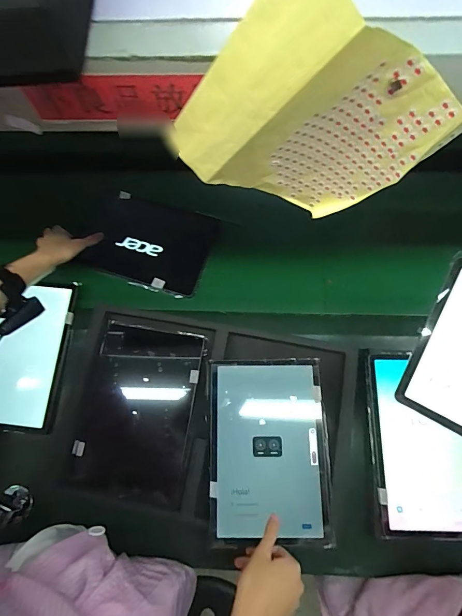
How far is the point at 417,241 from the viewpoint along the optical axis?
2.241ft

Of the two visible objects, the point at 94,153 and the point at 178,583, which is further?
the point at 94,153

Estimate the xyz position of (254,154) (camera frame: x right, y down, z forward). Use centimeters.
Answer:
(1.5, -9.5, 21.9)

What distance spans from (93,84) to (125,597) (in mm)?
477

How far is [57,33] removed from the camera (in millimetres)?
154

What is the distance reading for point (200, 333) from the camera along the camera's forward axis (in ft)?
1.99

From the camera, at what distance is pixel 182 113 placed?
0.687 feet

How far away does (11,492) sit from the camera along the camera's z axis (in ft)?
1.85

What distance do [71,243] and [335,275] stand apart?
0.48 meters

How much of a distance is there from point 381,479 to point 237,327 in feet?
1.01

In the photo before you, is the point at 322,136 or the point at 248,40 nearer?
the point at 248,40

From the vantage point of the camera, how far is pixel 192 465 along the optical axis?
20.91 inches

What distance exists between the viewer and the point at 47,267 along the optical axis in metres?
0.58

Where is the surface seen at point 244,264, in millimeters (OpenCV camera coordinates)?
(25, -83, 669)

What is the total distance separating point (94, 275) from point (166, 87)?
52.7 cm

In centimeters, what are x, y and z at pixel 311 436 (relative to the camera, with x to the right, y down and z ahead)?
(11.9, 19.0, 52.1)

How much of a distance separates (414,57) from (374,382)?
0.46 meters

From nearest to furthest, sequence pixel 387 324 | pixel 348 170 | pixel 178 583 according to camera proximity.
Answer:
pixel 348 170
pixel 178 583
pixel 387 324

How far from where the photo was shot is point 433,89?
191 mm

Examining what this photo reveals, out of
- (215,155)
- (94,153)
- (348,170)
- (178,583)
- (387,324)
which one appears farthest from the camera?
(94,153)

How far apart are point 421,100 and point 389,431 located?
18.59 inches

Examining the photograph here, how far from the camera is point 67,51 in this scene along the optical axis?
0.16 m

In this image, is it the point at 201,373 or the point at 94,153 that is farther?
the point at 94,153
